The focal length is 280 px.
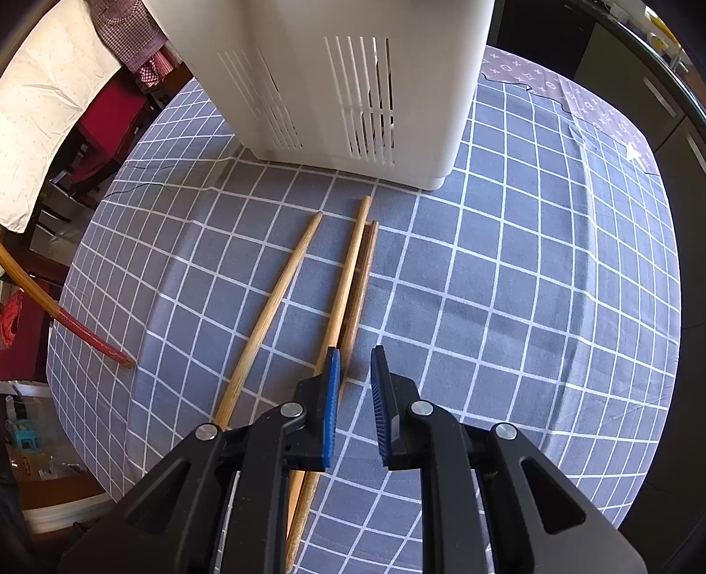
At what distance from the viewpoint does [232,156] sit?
18.0 centimetres

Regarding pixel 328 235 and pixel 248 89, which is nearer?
pixel 248 89

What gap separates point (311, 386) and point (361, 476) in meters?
0.070

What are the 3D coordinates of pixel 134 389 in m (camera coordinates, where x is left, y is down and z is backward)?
(0.160, 0.075, -0.144)

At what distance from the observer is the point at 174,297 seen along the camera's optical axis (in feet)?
0.514

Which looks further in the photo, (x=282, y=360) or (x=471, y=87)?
(x=282, y=360)

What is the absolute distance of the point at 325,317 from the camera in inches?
5.56

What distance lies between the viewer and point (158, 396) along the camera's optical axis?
0.142 m

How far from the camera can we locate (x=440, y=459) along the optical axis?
0.056m

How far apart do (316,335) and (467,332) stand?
0.078 metres

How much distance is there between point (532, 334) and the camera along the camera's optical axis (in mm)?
124

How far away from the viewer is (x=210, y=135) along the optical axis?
0.639 ft

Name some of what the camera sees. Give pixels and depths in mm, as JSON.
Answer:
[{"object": "holder", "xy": [353, 86], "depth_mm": 89}]

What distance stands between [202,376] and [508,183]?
22.5 centimetres

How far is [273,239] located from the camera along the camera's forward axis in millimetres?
156

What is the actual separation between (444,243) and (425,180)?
3.6 centimetres

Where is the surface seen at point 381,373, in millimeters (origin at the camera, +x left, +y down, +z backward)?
(-11, 32, -99)

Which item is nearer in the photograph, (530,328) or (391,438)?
(391,438)
